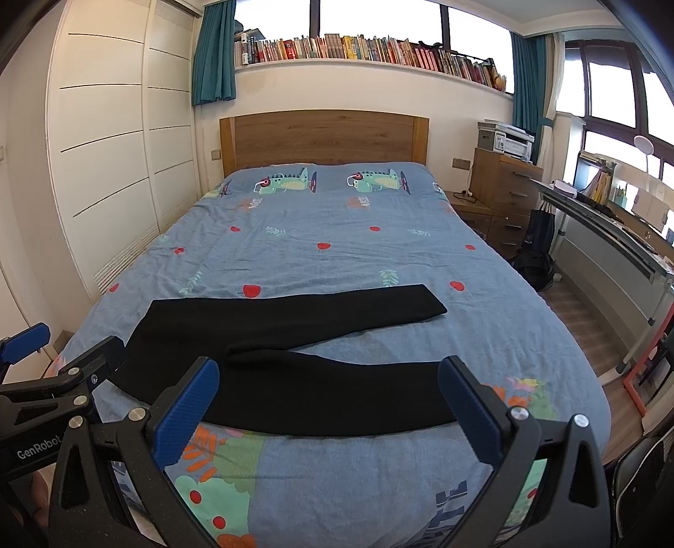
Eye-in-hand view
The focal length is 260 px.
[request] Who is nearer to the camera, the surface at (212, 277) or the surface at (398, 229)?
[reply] The surface at (212, 277)
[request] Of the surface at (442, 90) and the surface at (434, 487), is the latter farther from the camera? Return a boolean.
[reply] False
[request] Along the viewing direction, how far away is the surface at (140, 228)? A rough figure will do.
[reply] 109 cm
